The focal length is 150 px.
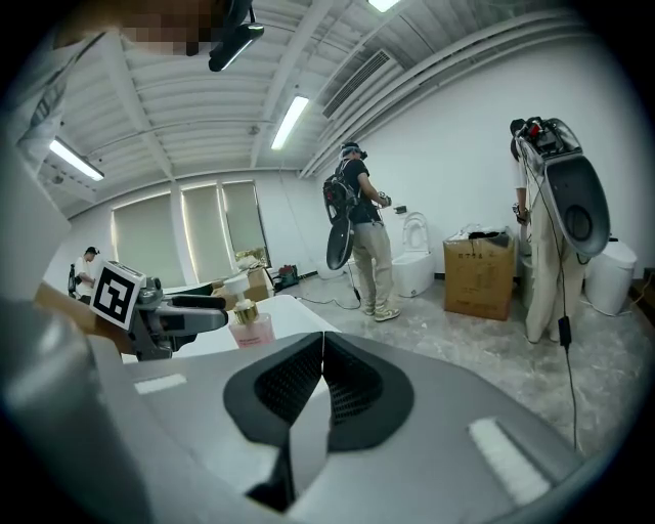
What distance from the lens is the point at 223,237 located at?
469.5 cm

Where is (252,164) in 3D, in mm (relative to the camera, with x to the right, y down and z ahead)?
(-2285, -3012, 4407)

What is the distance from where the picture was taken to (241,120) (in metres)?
2.810

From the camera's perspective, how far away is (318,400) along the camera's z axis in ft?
0.805

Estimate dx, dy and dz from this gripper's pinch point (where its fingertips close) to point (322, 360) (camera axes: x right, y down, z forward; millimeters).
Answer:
(7, 21, -9)

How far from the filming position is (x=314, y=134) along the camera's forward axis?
4105 mm

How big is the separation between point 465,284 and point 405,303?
98.8cm

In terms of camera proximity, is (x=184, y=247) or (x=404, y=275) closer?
(x=404, y=275)

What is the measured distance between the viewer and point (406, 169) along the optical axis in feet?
9.535

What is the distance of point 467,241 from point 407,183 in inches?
83.16

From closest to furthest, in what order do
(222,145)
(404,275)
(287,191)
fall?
1. (404,275)
2. (222,145)
3. (287,191)

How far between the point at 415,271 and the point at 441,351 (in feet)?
4.608

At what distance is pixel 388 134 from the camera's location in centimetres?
297.4

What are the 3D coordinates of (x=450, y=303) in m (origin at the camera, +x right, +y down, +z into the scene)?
(1.756, 0.647, 1.719)

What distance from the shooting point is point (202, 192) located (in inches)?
172.01

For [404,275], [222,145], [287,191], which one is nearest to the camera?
[404,275]

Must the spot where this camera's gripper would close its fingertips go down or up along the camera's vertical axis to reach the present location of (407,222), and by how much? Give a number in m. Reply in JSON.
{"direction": "up", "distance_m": 0.788}

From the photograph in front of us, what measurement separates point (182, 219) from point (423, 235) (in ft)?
22.549

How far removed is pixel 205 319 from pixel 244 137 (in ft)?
17.385

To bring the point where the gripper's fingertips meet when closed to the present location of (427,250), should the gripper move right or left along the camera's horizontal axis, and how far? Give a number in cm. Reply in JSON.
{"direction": "right", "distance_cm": 214.2}

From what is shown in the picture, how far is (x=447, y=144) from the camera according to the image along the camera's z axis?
2072mm

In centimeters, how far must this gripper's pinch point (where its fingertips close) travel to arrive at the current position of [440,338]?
207.6

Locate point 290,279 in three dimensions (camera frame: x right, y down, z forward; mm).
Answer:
(-976, 722, 4639)

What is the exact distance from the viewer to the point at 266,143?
13.089 ft

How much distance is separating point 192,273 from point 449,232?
274.18 inches

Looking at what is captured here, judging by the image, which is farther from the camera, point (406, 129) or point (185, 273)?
point (185, 273)
